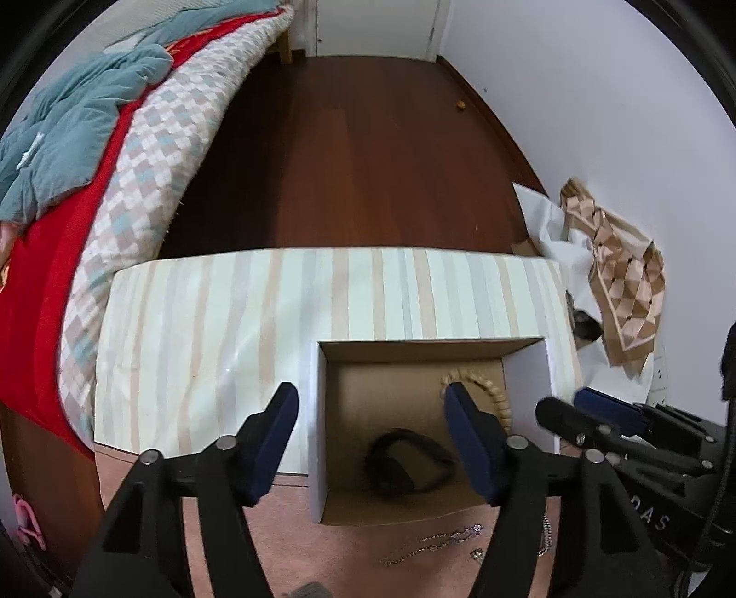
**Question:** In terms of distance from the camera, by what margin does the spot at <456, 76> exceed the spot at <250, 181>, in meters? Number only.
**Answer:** 0.42

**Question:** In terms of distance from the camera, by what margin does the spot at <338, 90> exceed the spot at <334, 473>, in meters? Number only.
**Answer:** 0.93

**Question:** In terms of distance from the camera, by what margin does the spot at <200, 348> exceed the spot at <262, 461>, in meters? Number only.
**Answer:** 0.16

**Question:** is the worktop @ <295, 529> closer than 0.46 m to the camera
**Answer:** yes

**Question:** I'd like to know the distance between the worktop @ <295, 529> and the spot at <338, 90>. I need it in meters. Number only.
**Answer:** 1.66

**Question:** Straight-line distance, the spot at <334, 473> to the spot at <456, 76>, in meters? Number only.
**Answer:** 2.07

